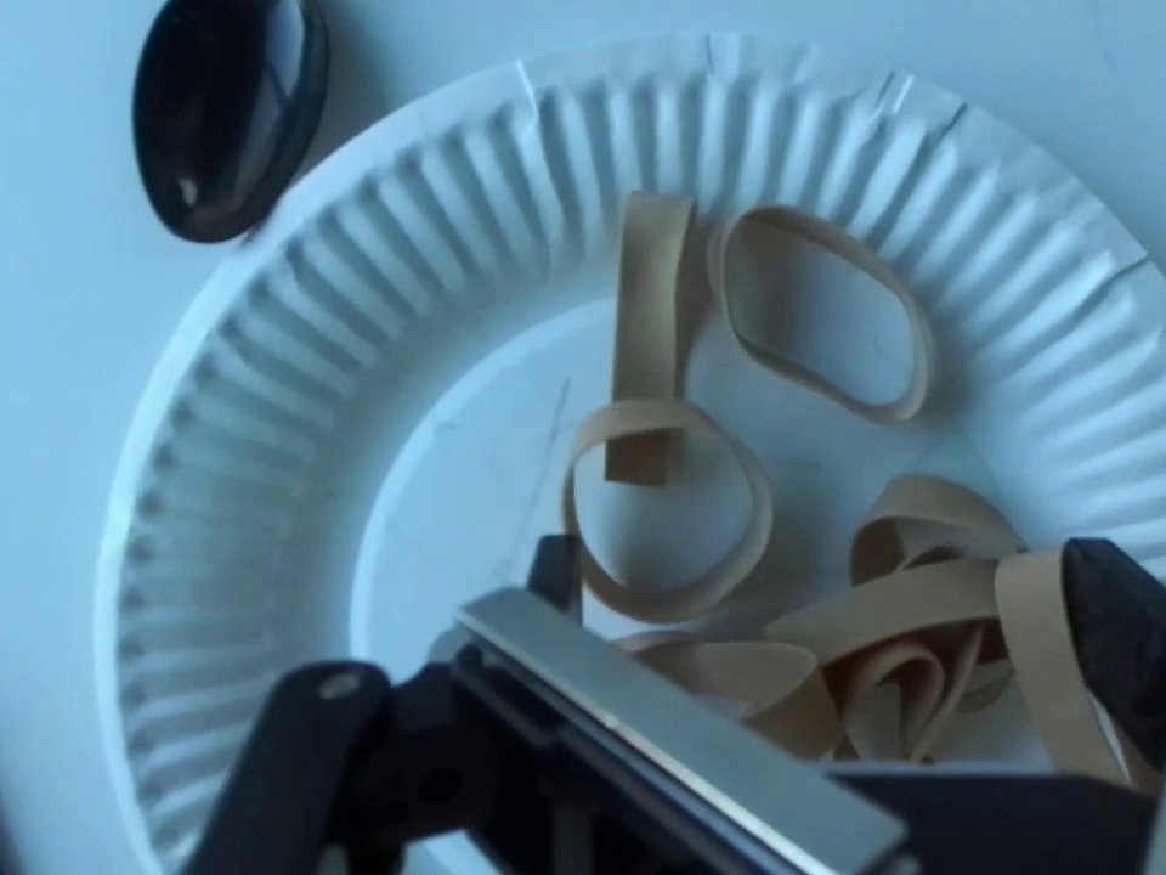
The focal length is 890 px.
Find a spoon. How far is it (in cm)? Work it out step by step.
Pixel: (226, 116)
Opposite edges: (132, 122), (318, 122)
Size in the image = 318 - 132 = 186 px
Real size ≈ 3.3 cm
Depth = focal length · real size / size in the image = 890 · 3.3 / 186 = 15.8 cm
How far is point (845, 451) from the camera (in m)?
0.18
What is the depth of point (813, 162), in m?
0.17
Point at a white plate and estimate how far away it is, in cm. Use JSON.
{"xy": [457, 511], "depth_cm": 18.3}
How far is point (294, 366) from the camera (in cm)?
17.2
